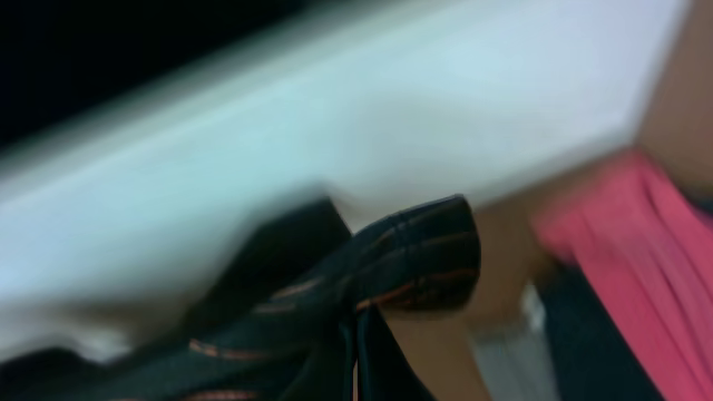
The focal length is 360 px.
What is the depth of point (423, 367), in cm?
50.3
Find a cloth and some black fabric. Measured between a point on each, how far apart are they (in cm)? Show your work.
Cloth: pixel (627, 230), depth ~ 48.3 cm
Black fabric: pixel (599, 373), depth ~ 41.2 cm
Difference in the image plane ~ 18.1 cm
Depth difference = 48.3 - 41.2 = 7.1 cm
Distance = sqrt(difference in the image plane**2 + depth difference**2) = sqrt(18.1**2 + 7.1**2) = 19.4 cm
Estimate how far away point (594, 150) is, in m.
0.601
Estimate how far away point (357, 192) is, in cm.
57.3
